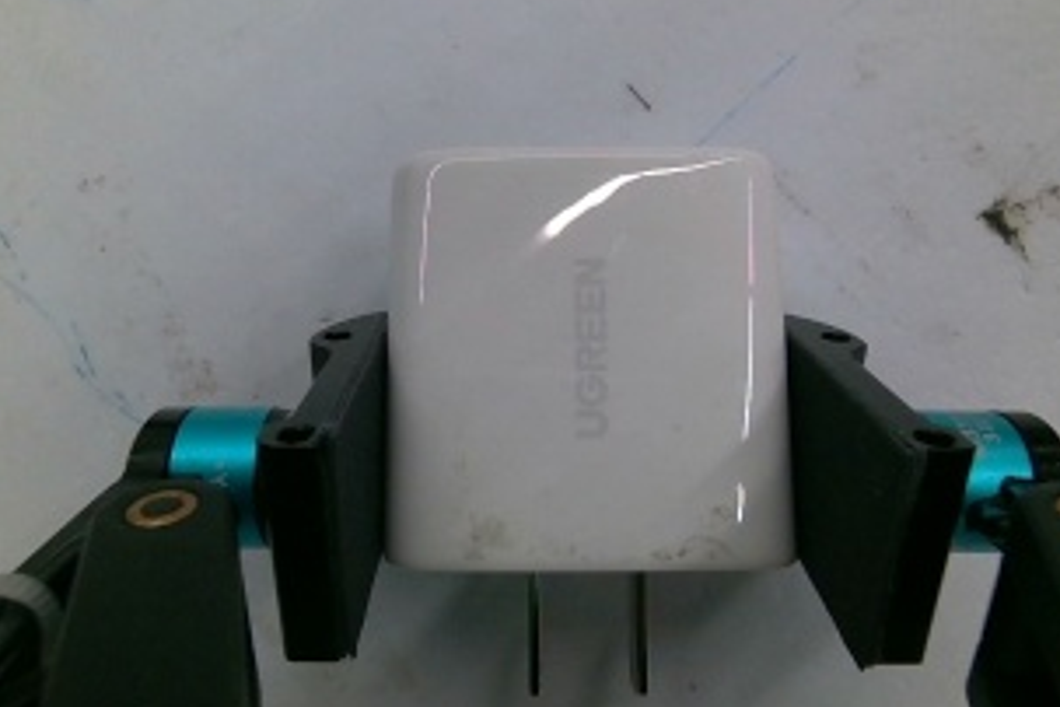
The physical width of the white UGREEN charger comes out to 0.04 m.
